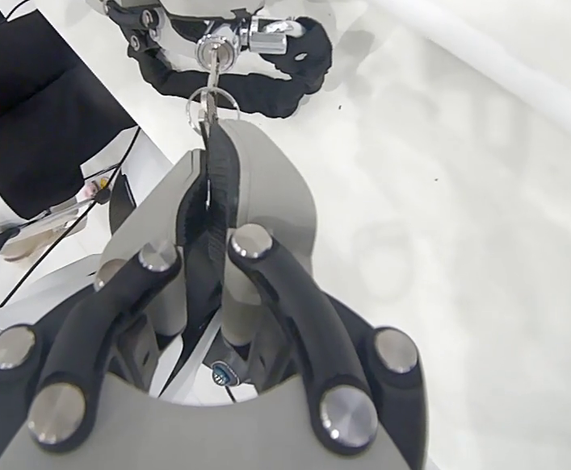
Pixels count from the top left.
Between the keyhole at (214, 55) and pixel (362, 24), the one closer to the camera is the keyhole at (214, 55).
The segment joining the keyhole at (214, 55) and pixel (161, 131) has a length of 25cm.
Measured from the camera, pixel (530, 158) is 26cm away.
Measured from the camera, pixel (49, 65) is 59cm away.
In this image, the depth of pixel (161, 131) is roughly 38cm.
